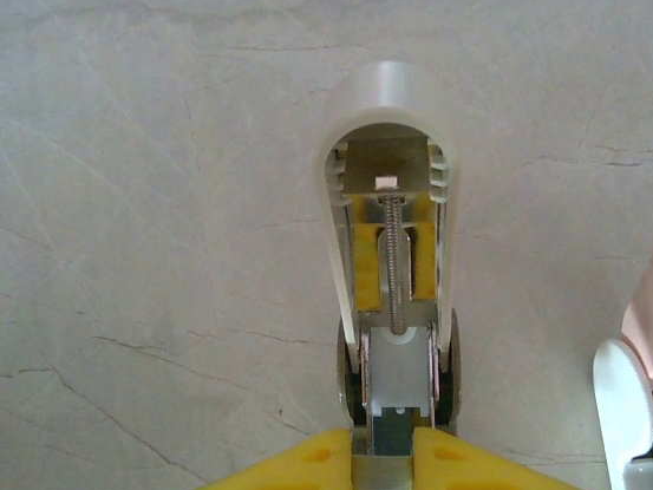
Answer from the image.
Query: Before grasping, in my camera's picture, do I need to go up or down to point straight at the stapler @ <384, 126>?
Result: Up, toward the stapler @ <384, 126>.
